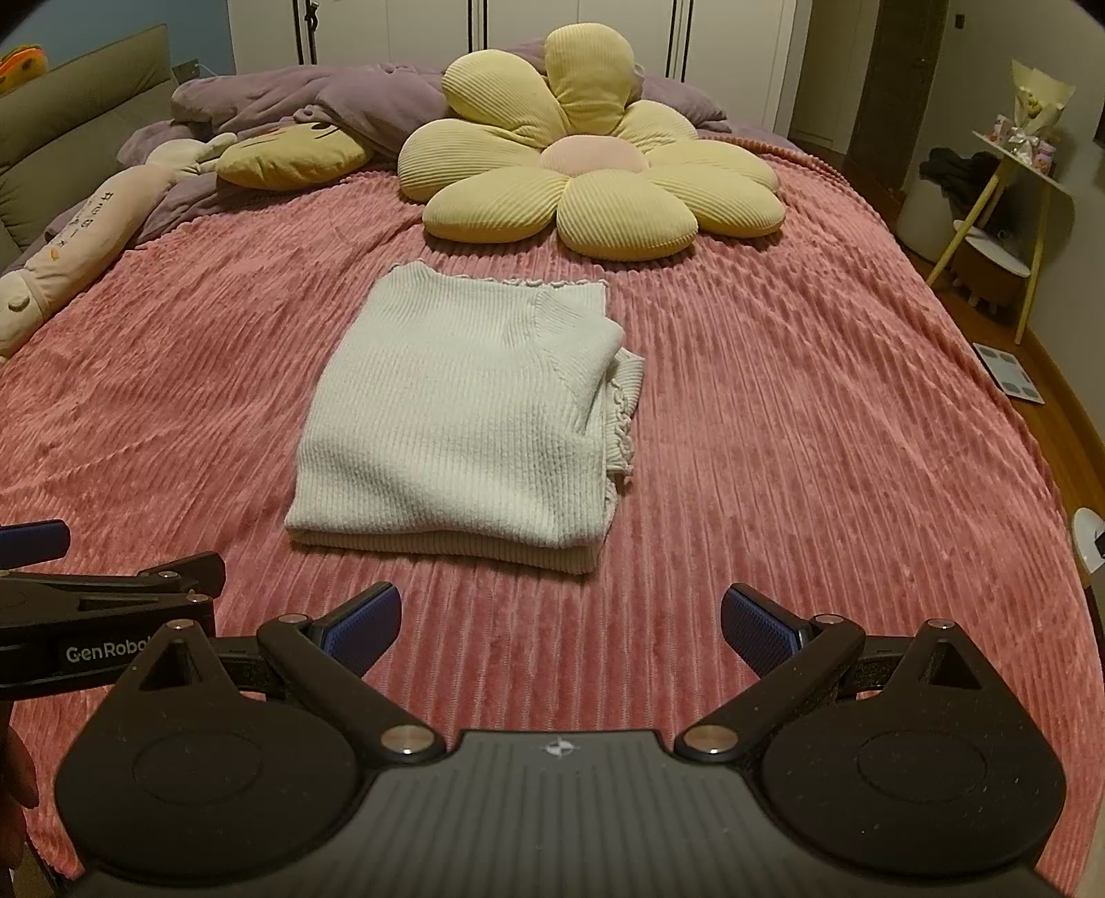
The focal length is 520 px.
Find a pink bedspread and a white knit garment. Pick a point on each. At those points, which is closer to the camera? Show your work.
Pink bedspread: at (830, 453), depth ≈ 35.0 cm
White knit garment: at (469, 413), depth ≈ 31.5 cm
Compare the depths: 31.5 < 35.0
Closer to the camera: white knit garment
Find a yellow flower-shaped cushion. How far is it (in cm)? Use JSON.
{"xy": [627, 182], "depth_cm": 52.2}
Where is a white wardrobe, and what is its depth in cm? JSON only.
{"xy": [731, 48], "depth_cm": 147.9}
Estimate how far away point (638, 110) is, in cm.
70.0
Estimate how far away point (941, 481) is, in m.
0.340
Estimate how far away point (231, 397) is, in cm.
40.7
